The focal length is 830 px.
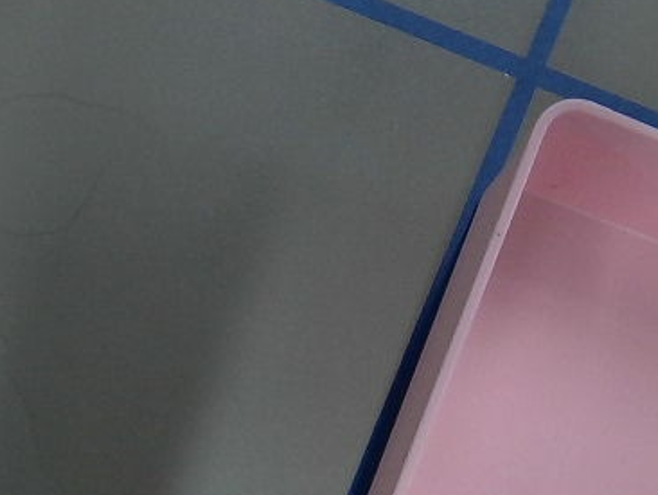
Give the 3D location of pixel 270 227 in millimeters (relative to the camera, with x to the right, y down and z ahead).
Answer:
(-27, -9, 387)

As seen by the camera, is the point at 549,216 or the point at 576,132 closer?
the point at 576,132

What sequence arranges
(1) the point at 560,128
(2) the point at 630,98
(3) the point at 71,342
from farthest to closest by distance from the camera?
(2) the point at 630,98 > (3) the point at 71,342 > (1) the point at 560,128

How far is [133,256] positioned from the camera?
1.253ft

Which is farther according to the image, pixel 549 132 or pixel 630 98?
pixel 630 98

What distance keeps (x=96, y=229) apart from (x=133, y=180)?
2.9cm

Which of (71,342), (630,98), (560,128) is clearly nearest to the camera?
(560,128)

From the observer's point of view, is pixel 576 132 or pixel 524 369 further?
pixel 524 369

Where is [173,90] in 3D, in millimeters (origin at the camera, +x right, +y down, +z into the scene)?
(-72, -72, 391)

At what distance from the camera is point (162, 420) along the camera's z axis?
376 millimetres

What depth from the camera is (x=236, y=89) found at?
392 millimetres

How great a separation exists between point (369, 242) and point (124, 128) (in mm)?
125

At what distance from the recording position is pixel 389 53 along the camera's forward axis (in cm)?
39.8

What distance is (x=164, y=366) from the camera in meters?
0.378

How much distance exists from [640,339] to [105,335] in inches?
9.75

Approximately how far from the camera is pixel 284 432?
378 millimetres

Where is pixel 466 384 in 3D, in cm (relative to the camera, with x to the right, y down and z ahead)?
(6.3, 6.3, 38.2)

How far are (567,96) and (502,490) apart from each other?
18.5 centimetres

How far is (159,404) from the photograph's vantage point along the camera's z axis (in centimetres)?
37.6

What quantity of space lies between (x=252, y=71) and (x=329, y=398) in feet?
0.513

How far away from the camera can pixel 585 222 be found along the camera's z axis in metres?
0.393

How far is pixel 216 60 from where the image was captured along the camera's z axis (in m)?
0.393

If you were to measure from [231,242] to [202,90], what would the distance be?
0.072 m
